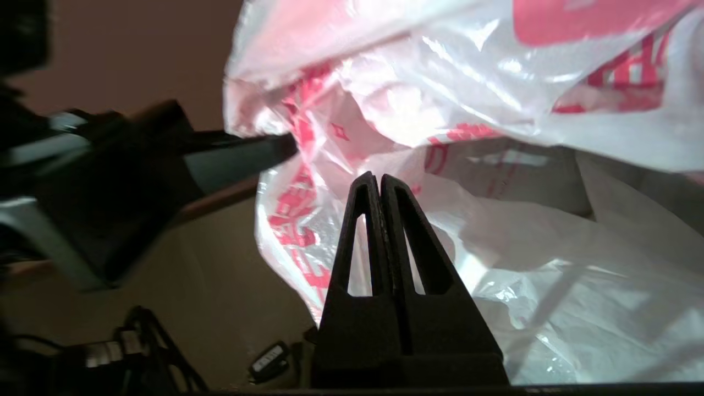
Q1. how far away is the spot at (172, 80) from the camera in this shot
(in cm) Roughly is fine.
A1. Around 63 cm.

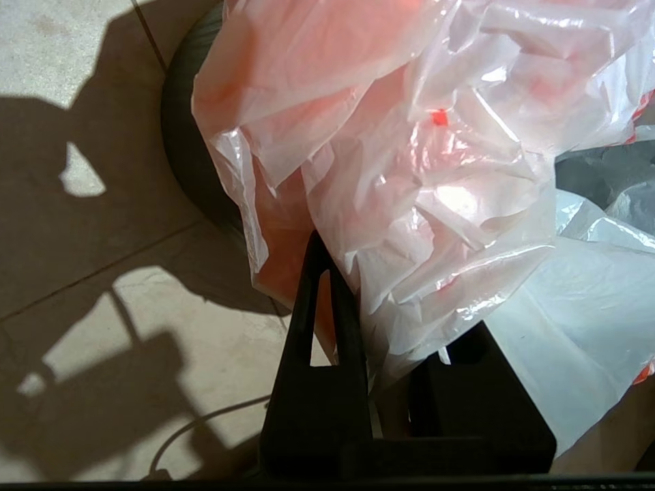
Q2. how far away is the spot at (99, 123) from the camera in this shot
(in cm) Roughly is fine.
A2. Around 33 cm.

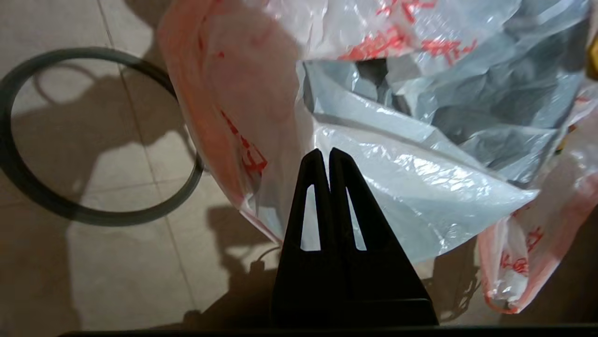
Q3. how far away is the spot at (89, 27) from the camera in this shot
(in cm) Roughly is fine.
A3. Around 38 cm.

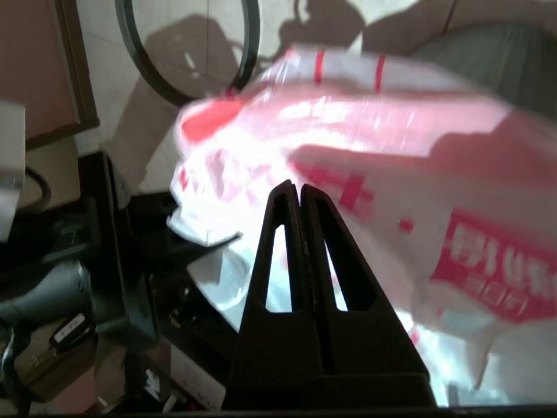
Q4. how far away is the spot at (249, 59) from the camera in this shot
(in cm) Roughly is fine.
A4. Around 49 cm.

